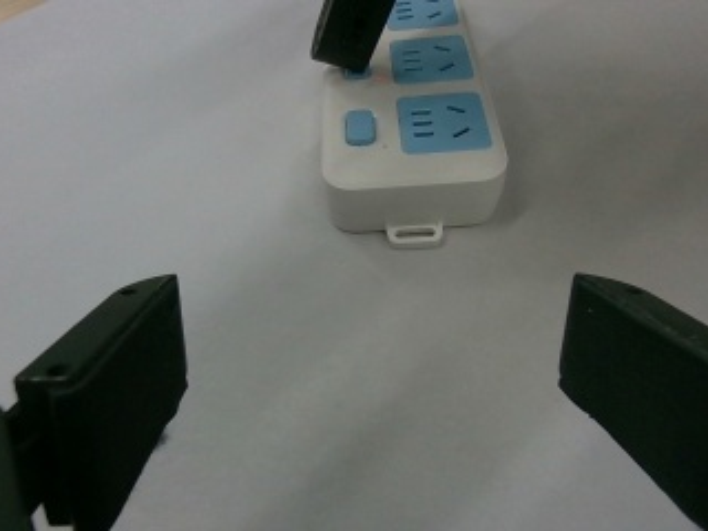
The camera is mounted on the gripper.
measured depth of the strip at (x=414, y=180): 17.7 centimetres
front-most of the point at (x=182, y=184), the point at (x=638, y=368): the point at (x=638, y=368)
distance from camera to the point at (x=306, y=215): 20.8 centimetres
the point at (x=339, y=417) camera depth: 15.8 centimetres
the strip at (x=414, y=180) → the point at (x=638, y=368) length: 11.1 centimetres
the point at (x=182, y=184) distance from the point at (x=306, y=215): 6.5 centimetres
